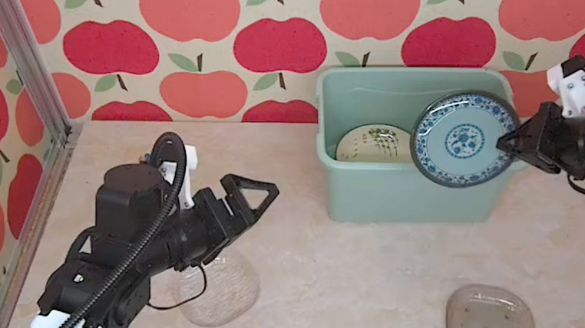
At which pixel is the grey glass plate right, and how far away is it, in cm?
(488, 324), 94.1 cm
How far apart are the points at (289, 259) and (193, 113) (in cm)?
42.9
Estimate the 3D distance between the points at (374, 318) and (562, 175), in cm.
41.2
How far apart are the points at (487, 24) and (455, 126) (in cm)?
39.2
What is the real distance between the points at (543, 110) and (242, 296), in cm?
57.3
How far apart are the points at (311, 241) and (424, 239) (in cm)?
21.2
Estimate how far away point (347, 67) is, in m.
1.166
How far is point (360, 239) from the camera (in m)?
1.056
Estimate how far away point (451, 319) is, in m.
0.940
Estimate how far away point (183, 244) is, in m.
0.619
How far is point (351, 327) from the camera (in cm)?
94.4
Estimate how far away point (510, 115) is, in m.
0.767
